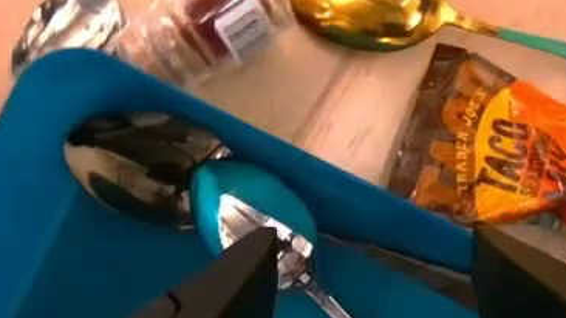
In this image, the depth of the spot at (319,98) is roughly 22.0 centimetres.
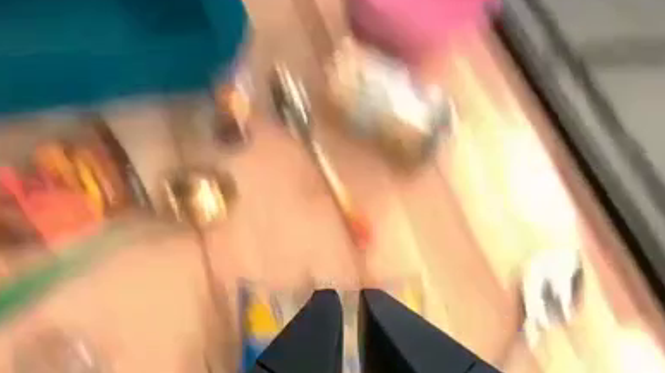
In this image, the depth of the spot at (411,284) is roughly 41.9 centimetres.
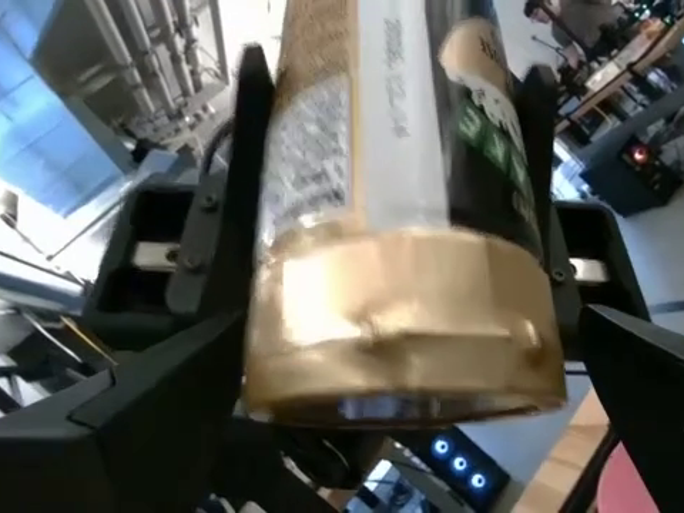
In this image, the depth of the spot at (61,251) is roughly 309.8 centimetres.
